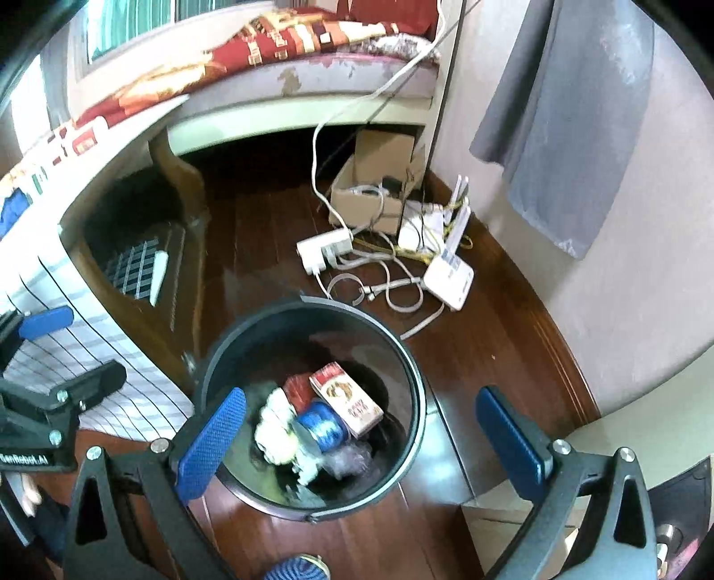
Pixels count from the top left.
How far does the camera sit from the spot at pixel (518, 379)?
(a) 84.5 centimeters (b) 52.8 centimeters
b
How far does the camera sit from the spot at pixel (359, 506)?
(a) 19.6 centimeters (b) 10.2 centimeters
a
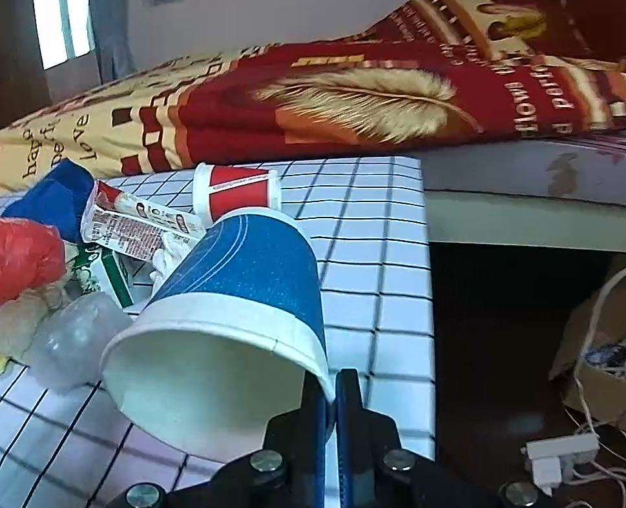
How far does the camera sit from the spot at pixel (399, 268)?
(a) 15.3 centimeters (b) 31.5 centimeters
b
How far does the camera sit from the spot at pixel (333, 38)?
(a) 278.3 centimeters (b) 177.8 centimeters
b
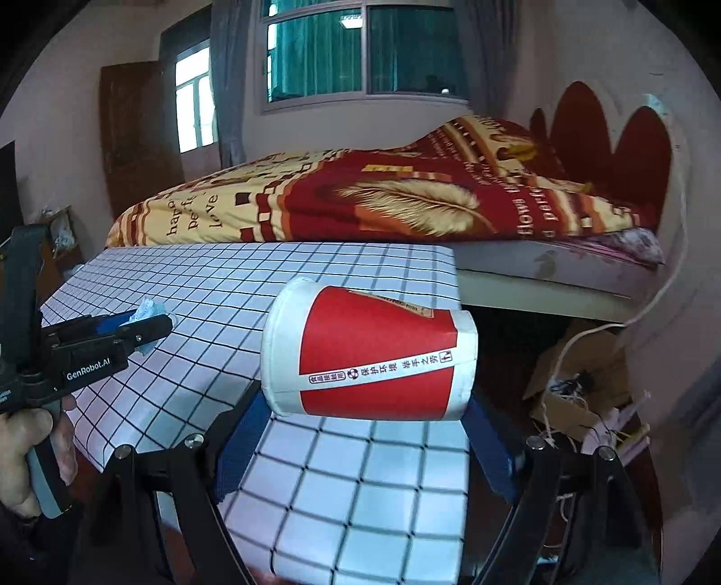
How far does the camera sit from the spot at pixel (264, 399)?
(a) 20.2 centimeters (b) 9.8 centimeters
b
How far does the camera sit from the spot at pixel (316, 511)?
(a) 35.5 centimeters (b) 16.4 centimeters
b
